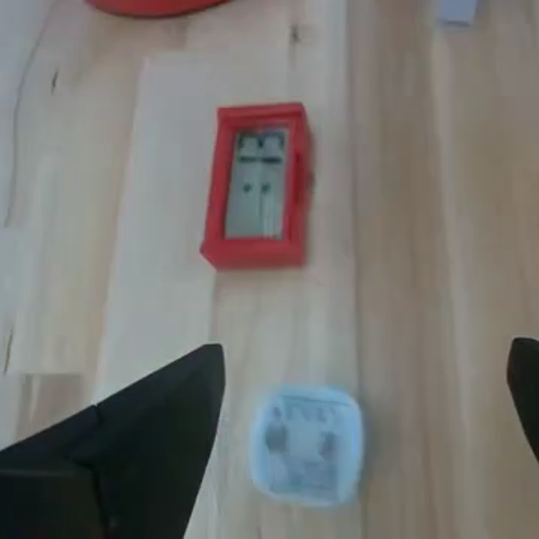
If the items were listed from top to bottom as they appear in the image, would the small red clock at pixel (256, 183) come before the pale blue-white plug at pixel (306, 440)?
Yes
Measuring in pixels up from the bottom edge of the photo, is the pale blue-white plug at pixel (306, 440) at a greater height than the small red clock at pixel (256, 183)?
No
